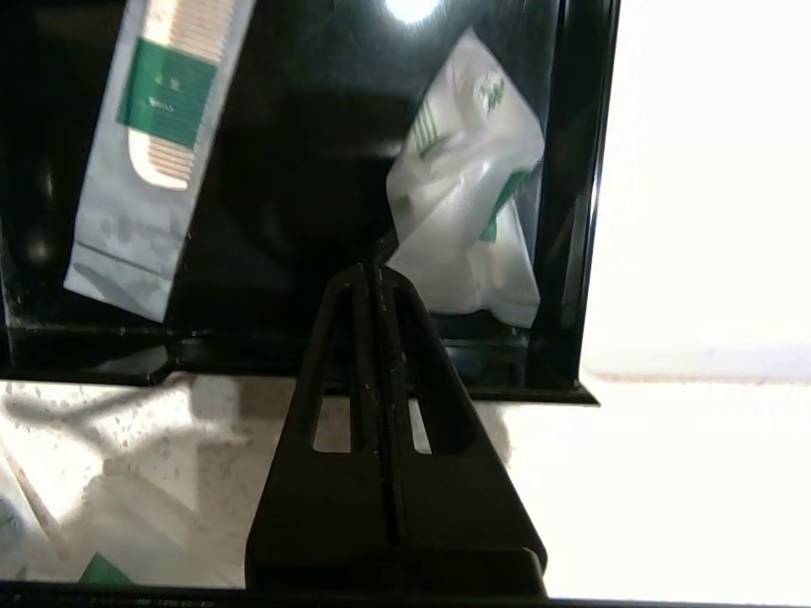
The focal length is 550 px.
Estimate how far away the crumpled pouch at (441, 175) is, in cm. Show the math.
True span ≈ 4.2 cm
Edges: (388, 174), (526, 179)
Span in the image = √((526 - 388)² + (179 - 174)²) = 138 px
Depth = focal length × true span / span in the image = 550 × 4.2 / 138 = 16.7 cm
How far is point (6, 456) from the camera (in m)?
0.231
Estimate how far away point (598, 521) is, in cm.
20.8
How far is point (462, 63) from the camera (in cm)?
16.9
